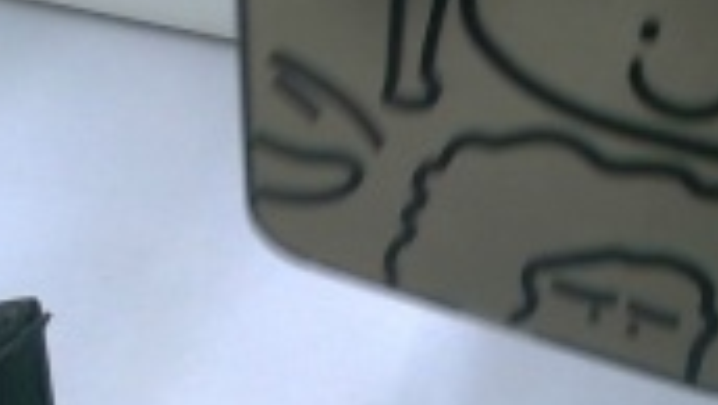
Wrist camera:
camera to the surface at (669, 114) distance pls 99 mm
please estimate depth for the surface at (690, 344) 115 mm
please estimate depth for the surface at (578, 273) 115 mm
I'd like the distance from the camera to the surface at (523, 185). 111 mm
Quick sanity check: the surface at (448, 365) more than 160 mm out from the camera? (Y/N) Y
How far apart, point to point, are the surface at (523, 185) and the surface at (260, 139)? 36 mm
